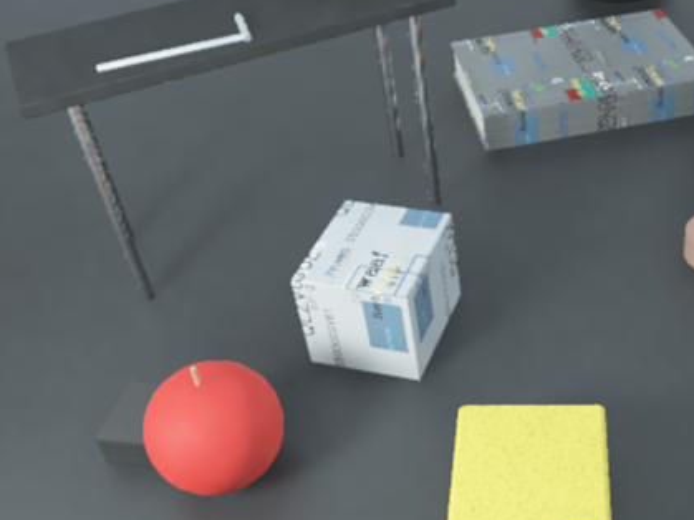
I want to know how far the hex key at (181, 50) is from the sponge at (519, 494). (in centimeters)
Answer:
29.3 centimeters
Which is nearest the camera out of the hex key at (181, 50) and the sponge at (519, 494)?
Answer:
the sponge
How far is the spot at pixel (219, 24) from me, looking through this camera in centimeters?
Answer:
55.6 centimeters
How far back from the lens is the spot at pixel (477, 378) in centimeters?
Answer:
50.7 centimeters
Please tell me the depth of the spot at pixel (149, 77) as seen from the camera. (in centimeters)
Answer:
52.1 centimeters
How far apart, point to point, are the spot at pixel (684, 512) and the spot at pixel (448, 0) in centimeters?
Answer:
31.0 centimeters
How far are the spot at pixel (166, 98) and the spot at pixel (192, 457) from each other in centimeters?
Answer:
43.2 centimeters
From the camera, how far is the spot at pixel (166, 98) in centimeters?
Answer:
80.7 centimeters
